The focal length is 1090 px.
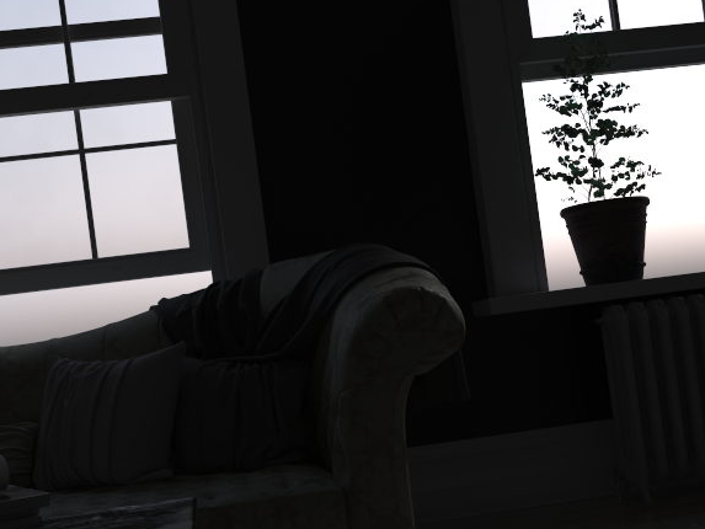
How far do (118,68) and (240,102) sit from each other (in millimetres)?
522

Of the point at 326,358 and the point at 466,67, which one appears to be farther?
the point at 466,67

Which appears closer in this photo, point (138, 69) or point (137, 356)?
point (137, 356)

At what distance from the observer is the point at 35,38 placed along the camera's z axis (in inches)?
177

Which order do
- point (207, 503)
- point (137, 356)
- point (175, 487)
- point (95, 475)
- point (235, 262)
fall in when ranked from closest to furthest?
point (207, 503) < point (175, 487) < point (95, 475) < point (137, 356) < point (235, 262)

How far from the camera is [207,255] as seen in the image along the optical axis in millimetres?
4546

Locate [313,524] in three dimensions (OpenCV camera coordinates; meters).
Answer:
(-0.11, 0.70, 2.91)

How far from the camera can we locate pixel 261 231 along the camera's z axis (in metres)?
4.50

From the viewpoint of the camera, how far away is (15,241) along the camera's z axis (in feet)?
14.7

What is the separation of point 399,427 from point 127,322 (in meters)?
1.41

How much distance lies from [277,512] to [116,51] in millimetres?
2377

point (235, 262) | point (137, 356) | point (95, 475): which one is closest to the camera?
point (95, 475)

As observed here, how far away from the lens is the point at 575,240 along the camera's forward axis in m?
4.64

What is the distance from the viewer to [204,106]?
456 cm

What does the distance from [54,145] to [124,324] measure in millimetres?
984

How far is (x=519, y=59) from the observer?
187 inches

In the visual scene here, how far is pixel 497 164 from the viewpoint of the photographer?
4.66 meters

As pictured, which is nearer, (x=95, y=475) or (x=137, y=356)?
(x=95, y=475)

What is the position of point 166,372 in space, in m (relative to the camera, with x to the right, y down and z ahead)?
(-0.60, 0.35, 3.51)

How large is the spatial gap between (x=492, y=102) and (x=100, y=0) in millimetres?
1686

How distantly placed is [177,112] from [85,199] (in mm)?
528

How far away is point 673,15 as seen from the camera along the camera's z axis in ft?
16.0

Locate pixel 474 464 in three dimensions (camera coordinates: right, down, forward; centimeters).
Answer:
(52, 86, 466)
